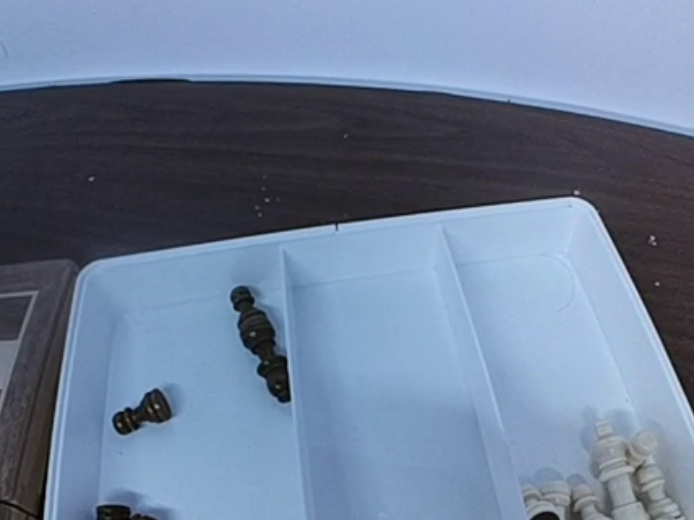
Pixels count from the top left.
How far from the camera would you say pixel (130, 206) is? 35.3 centimeters.
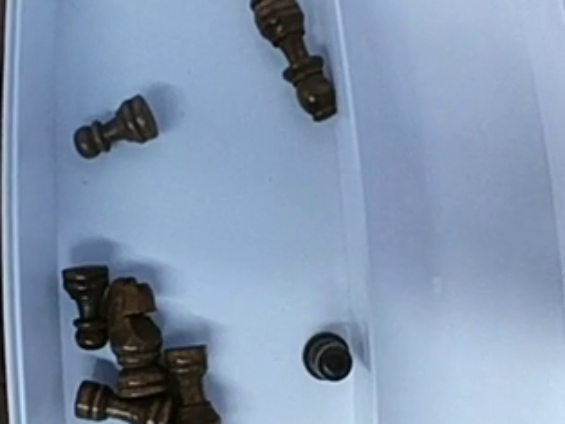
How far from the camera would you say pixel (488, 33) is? 22.0 centimeters.
